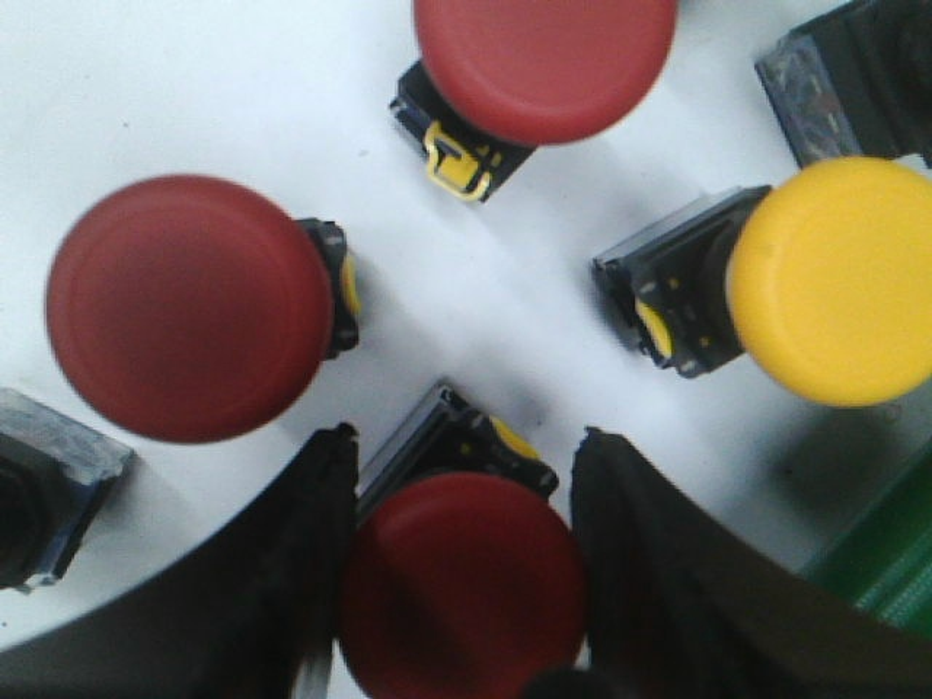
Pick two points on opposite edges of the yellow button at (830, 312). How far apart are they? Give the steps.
Real size ≈ 3.8 cm
Edges: (830, 160), (830, 404)
Size in the image = 404 - 160 = 244 px
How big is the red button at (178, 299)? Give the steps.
Real size ≈ 3.8 cm
Edges: (90, 211), (286, 407)
Size in the image = √((286 - 90)² + (407 - 211)²) = 277 px
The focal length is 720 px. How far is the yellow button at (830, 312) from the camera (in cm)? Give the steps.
Depth = focal length × real size / size in the image = 720 × 3.8 / 244 = 11.2 cm
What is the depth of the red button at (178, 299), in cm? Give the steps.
Depth = focal length × real size / size in the image = 720 × 3.8 / 277 = 9.9 cm
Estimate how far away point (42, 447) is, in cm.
15.3
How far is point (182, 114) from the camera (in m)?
0.170
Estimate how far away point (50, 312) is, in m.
0.099
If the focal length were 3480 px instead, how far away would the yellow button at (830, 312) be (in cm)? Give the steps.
Depth = focal length × real size / size in the image = 3480 × 3.8 / 244 = 54.2 cm
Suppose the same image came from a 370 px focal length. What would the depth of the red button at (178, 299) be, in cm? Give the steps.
Depth = focal length × real size / size in the image = 370 × 3.8 / 277 = 5.1 cm
